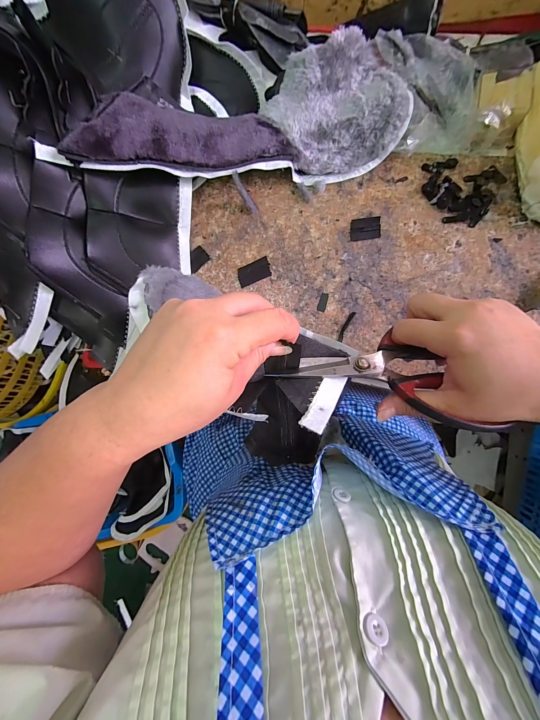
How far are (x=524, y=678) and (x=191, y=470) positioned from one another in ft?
1.241

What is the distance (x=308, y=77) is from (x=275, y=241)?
211 mm

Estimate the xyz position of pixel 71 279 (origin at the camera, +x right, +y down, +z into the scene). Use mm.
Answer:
(-238, -97, 331)

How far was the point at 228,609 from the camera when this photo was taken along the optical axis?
0.496 ft

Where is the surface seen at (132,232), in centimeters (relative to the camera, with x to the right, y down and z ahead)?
(-17.8, -16.5, 35.7)

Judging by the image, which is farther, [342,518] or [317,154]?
[317,154]

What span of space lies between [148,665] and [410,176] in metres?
0.515

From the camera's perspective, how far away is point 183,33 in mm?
348

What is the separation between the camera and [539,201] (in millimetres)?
319

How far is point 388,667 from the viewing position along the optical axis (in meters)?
0.138

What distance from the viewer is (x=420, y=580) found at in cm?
16.3

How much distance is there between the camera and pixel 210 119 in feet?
1.145

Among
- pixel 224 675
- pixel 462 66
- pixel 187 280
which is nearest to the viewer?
pixel 224 675

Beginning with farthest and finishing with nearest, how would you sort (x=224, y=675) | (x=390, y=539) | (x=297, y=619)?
(x=390, y=539)
(x=297, y=619)
(x=224, y=675)

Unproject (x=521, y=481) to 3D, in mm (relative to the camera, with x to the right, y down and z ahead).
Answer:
(694, 335, 760)

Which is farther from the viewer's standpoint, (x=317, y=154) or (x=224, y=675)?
(x=317, y=154)

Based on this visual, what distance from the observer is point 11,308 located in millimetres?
337

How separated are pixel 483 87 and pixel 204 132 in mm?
343

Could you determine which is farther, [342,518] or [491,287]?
[491,287]

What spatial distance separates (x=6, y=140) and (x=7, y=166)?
2.5 cm

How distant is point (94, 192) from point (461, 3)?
1.789 ft

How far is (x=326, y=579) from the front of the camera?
165 mm

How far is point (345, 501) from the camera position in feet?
0.675
